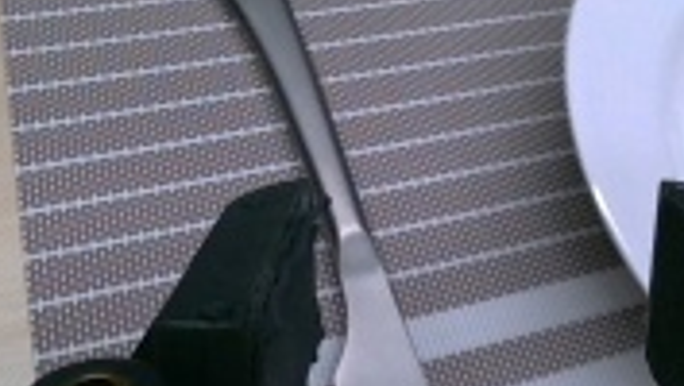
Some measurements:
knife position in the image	[361, 306]
